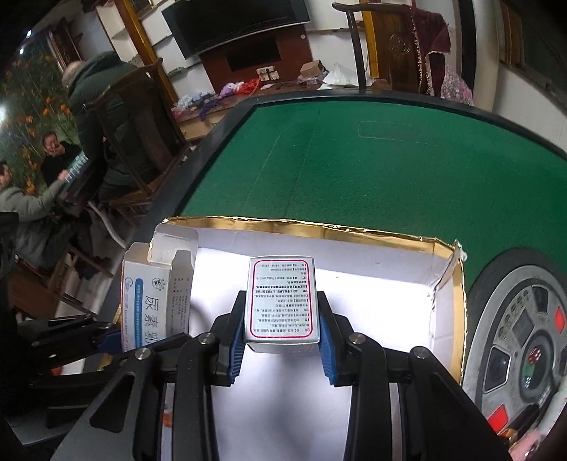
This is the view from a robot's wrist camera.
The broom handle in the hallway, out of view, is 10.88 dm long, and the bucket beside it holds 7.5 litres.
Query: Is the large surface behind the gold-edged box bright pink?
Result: No, it's green.
Query: quick check: the point at column 128, row 84 or the point at column 101, row 178 closer to cam?
Result: the point at column 128, row 84
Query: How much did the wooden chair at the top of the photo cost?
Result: Can't tell from the photo.
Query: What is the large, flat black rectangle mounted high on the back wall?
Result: A television or screen.
Query: Depth comparison between the point at column 421, row 325 and the green felt worktop near column 372, row 170: which is farther?
Result: the green felt worktop near column 372, row 170
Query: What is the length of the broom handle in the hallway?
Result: 10.88 dm
Query: Find the distance between the point at column 372, row 110 and the camera.
Result: about 28.2 cm
